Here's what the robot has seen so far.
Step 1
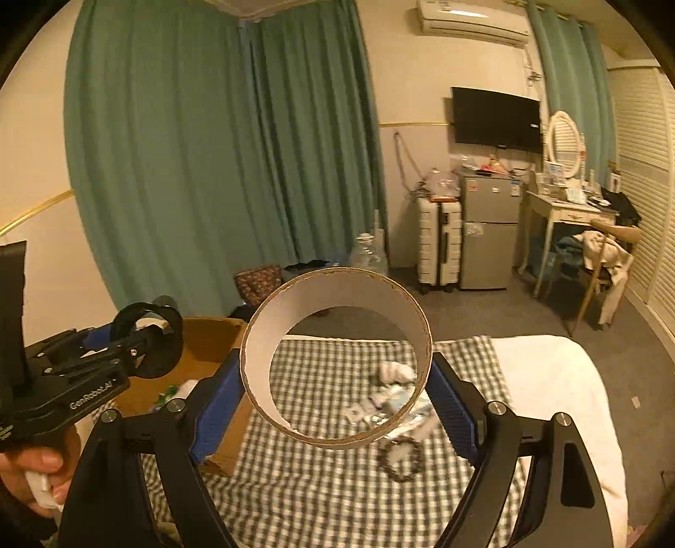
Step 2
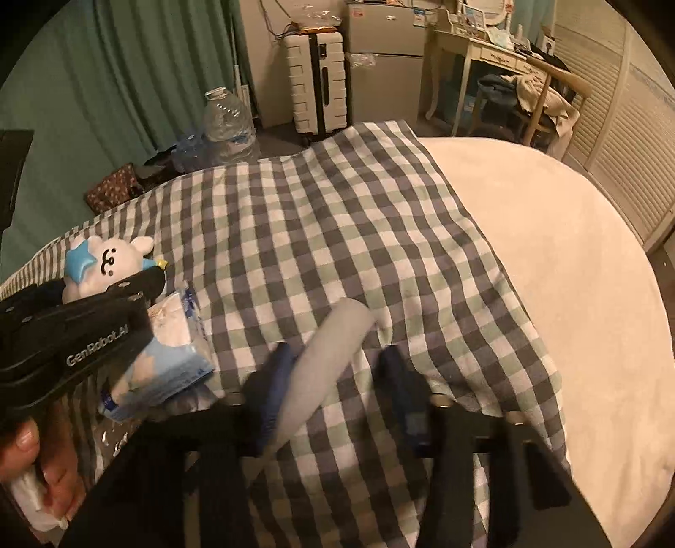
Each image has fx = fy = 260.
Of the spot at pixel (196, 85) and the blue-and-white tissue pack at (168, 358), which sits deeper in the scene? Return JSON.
{"estimate": "spot at pixel (196, 85)"}

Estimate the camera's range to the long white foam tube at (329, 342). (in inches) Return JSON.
{"estimate_in": 4.4}

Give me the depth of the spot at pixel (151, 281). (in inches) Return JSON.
{"estimate_in": 4.8}

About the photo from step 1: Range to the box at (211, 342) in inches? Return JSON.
{"estimate_in": 20.5}

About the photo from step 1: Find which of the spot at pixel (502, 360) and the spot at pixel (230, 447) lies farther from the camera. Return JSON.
{"estimate": "spot at pixel (502, 360)"}

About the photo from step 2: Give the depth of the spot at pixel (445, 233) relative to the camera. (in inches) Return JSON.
{"estimate_in": 5.7}

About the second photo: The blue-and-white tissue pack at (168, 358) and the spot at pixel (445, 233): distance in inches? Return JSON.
{"estimate_in": 6.3}

